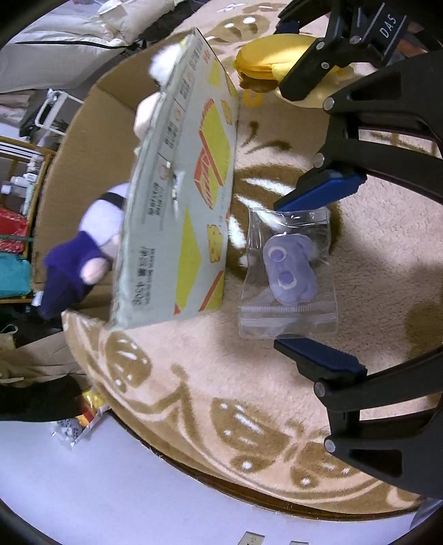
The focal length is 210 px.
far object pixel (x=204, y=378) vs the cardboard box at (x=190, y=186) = Pixel (x=204, y=378).
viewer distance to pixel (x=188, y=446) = 21.1 centimetres.
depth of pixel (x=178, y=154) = 9.9 centimetres.
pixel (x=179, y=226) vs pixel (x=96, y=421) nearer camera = Pixel (x=179, y=226).
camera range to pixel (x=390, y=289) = 12.2 centimetres.
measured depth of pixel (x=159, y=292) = 9.8 centimetres.
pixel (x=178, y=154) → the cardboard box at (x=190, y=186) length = 2.2 centimetres.
